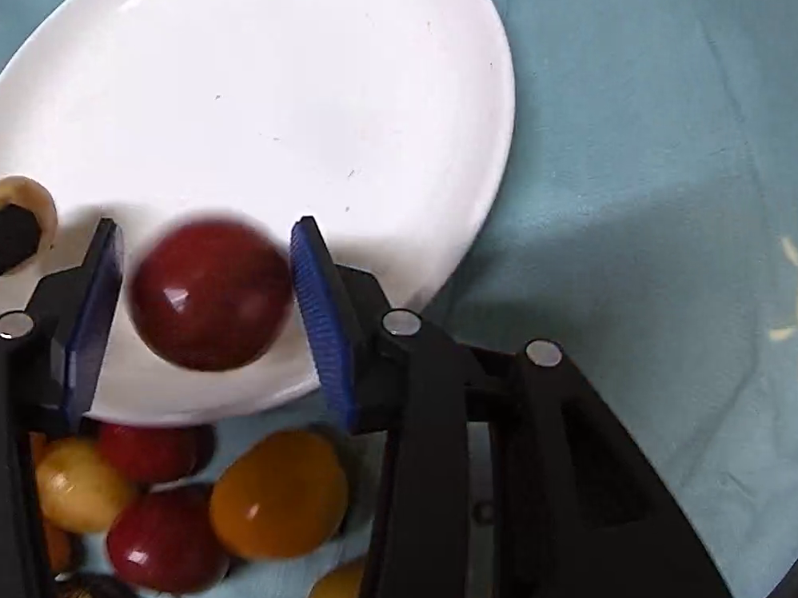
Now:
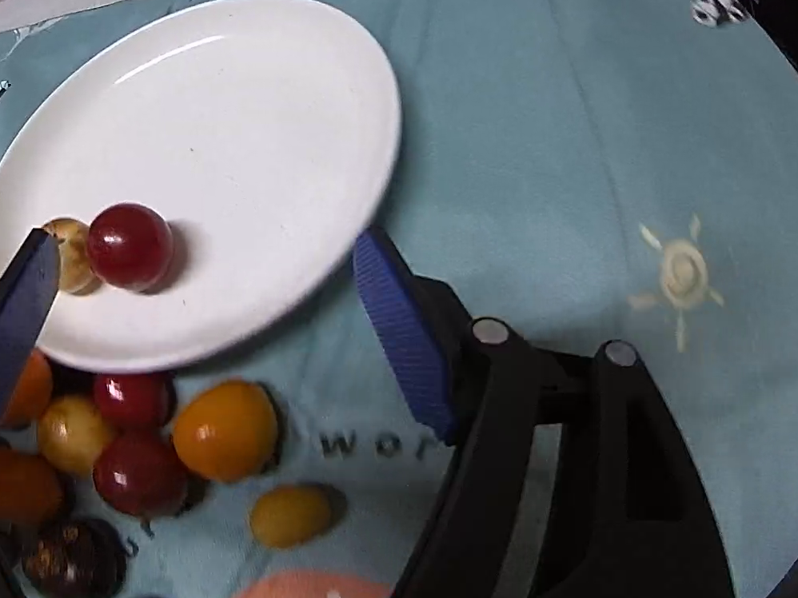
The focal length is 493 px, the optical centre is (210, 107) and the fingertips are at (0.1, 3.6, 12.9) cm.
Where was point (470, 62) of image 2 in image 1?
[578, 2]
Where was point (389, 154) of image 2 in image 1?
[506, 116]
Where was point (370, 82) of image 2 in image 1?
[459, 15]
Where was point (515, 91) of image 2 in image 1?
[638, 45]
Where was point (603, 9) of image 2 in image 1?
out of view
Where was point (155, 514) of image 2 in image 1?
[188, 592]
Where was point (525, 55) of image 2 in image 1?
[644, 0]
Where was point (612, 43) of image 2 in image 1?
out of view
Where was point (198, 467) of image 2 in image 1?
[244, 551]
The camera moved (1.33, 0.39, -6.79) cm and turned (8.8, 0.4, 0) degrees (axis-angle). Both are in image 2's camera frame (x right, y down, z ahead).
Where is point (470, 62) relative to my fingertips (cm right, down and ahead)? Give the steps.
Match in image 1: (578, 2)
Lens distortion: too large to triangulate
Depth ≈ 22.9 cm
Right of the camera ≈ 13.5 cm
Down from the camera ≈ -2.3 cm
Offset = (right, down, depth) - fingertips = (13.5, -2.3, 22.9) - (0.1, 3.6, 12.9) = (13.4, -5.9, 10.0) cm
Between the fingers? no
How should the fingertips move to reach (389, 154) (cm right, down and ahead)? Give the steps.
Match in image 1: (506, 116)
Lens distortion: too large to triangulate
Depth ≈ 19.4 cm
Right of the camera ≈ 7.4 cm
Down from the camera ≈ 2.0 cm
Offset = (right, down, depth) - fingertips = (7.4, 2.0, 19.4) - (0.1, 3.6, 12.9) = (7.3, -1.6, 6.5) cm
Between the fingers? no
